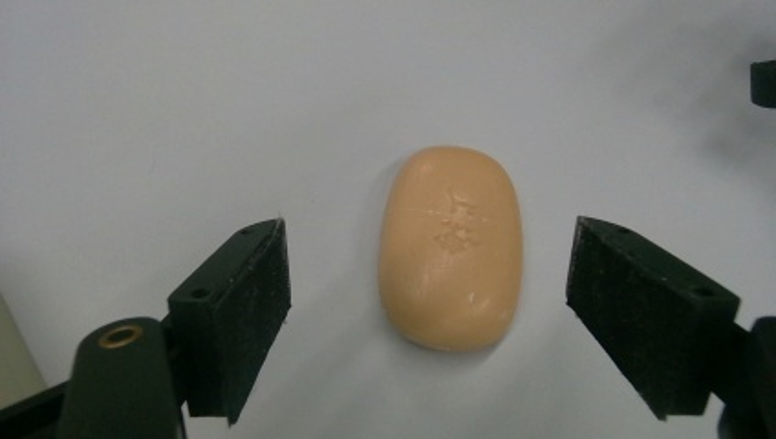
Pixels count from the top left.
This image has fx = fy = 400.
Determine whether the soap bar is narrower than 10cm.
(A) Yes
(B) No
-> A
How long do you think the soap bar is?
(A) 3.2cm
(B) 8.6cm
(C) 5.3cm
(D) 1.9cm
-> B
